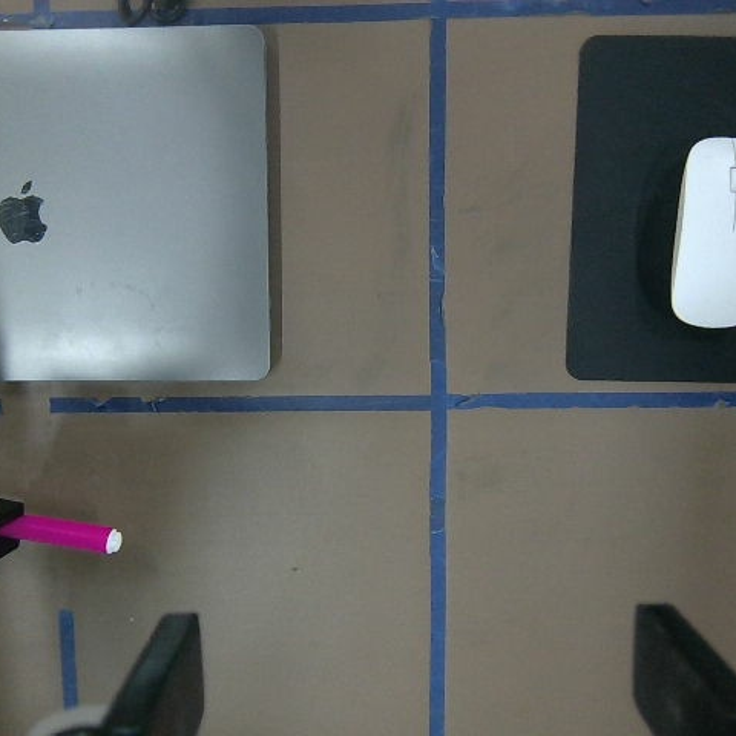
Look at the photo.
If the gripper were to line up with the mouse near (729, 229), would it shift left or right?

Right

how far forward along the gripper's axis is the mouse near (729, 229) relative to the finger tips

Roughly 26.5 centimeters

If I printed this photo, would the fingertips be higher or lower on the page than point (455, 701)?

Higher

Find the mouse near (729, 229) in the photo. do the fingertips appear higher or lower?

Lower

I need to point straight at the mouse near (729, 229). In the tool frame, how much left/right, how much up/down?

20.0 centimeters to the right, then 10.9 centimeters up

